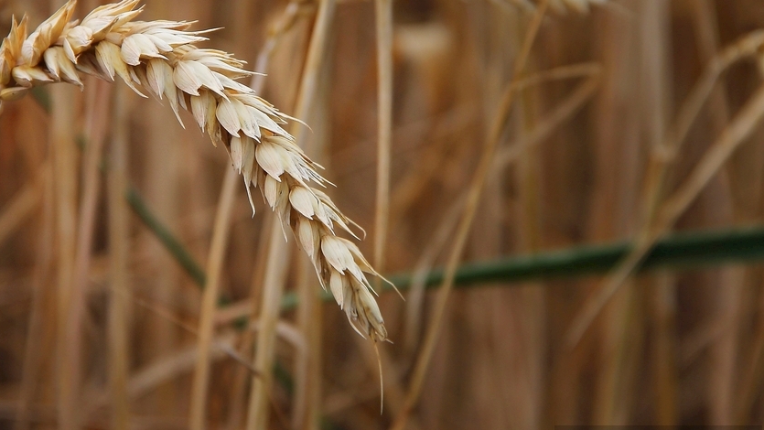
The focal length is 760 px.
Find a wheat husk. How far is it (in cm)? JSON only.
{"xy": [212, 111], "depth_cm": 12.9}
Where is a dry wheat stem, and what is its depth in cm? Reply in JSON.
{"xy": [383, 62], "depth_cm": 18.3}
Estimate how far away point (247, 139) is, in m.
0.128
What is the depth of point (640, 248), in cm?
23.3
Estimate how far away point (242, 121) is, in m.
0.125
